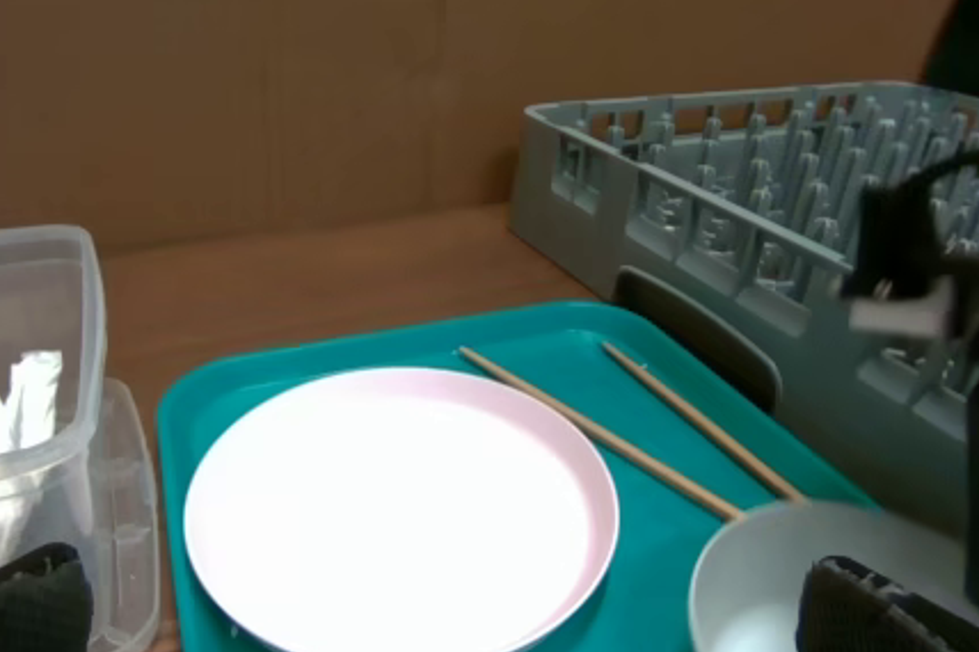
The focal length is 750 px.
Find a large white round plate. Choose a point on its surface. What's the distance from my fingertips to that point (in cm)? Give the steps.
Where the fingertips would meet: at (441, 585), depth ≈ 9.5 cm
Large white round plate: at (403, 513), depth ≈ 33.8 cm
Ahead = object depth - fingertip depth = 33.8 - 9.5 = 24.3 cm
Right of the fingertips ≈ -2.0 cm
Down from the fingertips ≈ 5.3 cm
Total distance = √(ahead² + right² + down²) = √(24.3² + (-2.0)² + 5.3²) = 25.0 cm
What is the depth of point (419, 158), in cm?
65.4
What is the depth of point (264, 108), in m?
0.576
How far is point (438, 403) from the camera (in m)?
0.397
